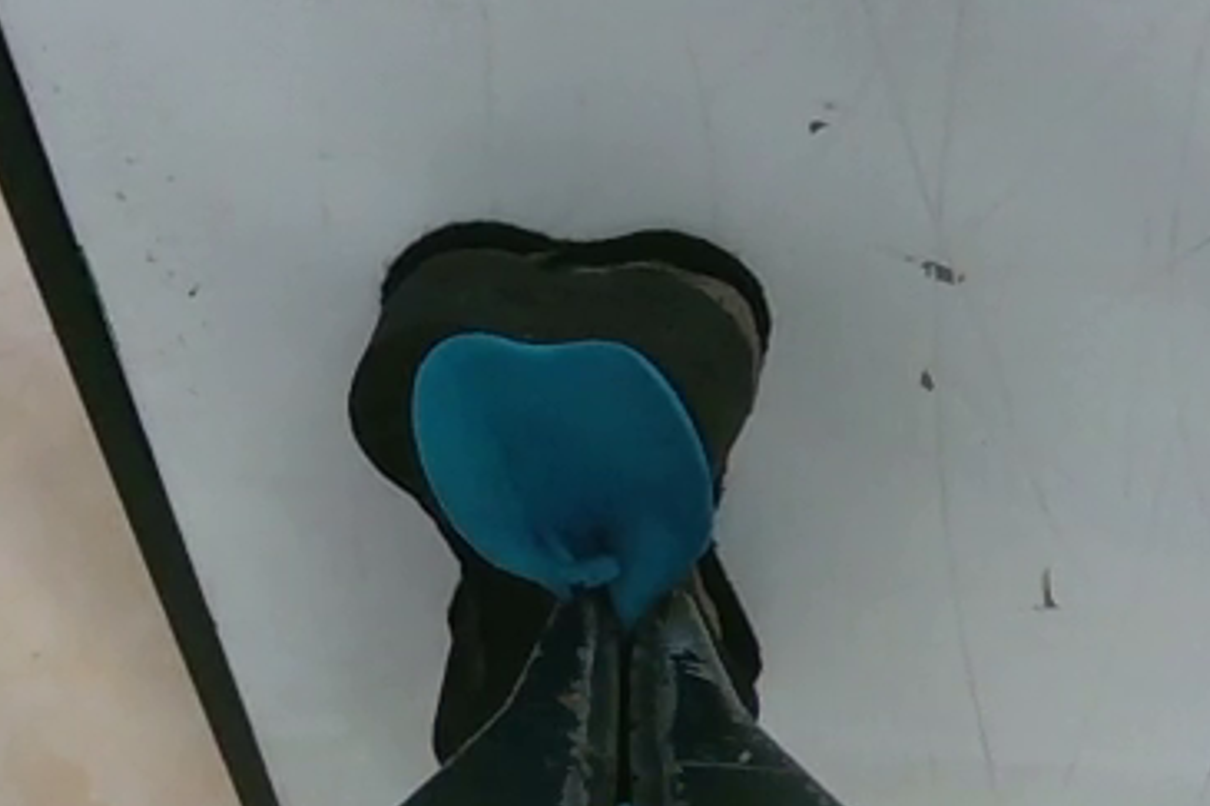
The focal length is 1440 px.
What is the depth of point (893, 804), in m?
0.18
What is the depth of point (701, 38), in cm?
11.2
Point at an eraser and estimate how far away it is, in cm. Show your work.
Position in the image: (561, 446)
Endpoints: (424, 468), (712, 485)
Size in the image = √((712 − 424)² + (485 − 468)²) = 289 px
Actual size ≈ 2.5 cm
Depth = focal length × actual size ÷ size in the image = 1440 × 2.5 ÷ 289 = 12.5 cm
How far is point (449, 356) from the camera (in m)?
0.12
